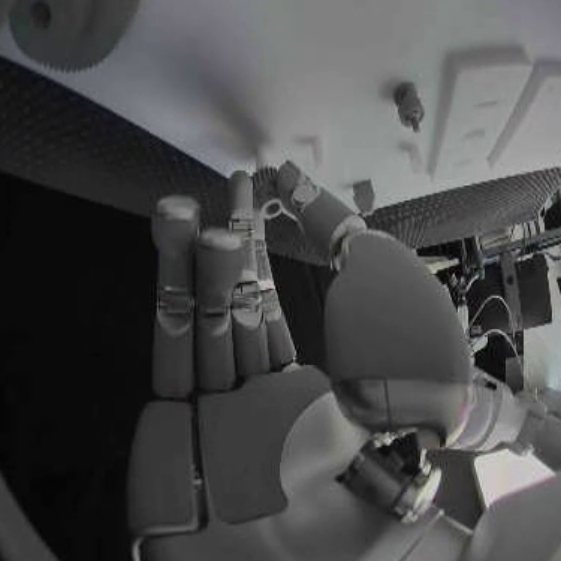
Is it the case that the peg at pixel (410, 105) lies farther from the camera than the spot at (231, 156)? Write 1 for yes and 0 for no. 0
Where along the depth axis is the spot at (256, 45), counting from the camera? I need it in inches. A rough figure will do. approx. 2 in
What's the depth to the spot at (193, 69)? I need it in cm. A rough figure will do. approx. 7 cm
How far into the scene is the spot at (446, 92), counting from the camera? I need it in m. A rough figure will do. approx. 0.06 m
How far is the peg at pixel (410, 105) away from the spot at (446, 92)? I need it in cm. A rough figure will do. approx. 3 cm
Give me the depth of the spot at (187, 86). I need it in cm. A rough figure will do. approx. 7 cm
